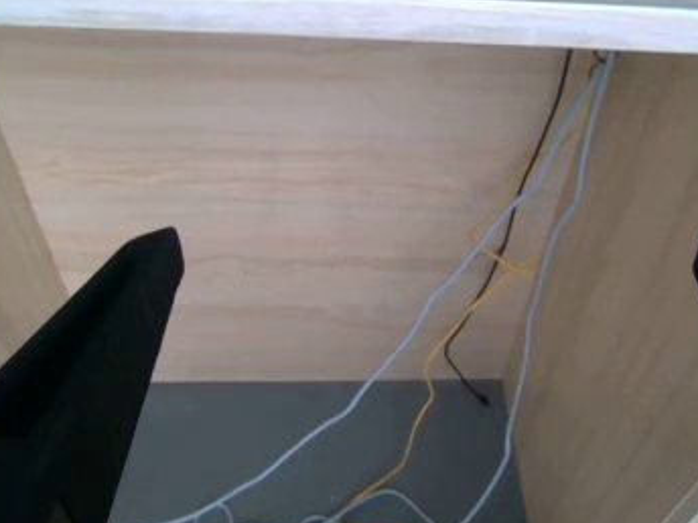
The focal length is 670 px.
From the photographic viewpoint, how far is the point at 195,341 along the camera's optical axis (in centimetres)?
133.4

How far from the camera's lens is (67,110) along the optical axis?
96.9 cm

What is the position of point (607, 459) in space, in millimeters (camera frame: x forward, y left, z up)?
(899, -355, -270)

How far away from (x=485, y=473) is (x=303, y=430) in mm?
366

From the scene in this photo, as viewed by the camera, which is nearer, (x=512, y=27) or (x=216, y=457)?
(x=512, y=27)

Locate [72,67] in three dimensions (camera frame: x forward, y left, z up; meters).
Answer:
(0.924, 0.358, 0.252)

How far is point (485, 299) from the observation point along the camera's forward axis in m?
1.239

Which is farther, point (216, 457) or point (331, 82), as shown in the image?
point (216, 457)

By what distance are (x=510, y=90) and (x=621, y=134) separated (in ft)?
0.543

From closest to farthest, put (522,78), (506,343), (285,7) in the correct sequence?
1. (285,7)
2. (522,78)
3. (506,343)

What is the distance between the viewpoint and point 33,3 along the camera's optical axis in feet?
1.029

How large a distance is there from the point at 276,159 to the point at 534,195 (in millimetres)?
402

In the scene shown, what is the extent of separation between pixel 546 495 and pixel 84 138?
3.035 feet

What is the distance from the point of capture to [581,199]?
3.247 feet

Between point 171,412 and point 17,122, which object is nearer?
point 17,122

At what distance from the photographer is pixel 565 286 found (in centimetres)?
104.7

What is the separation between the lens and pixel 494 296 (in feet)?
4.048

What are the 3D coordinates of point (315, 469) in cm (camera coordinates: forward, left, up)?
(130.5, 5.9, -40.0)

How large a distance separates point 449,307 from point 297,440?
1.322 ft

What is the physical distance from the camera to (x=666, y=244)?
2.460ft

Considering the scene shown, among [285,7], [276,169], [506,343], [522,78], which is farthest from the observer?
[506,343]

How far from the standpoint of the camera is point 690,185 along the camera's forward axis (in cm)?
70.3

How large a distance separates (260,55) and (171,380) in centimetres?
76.6
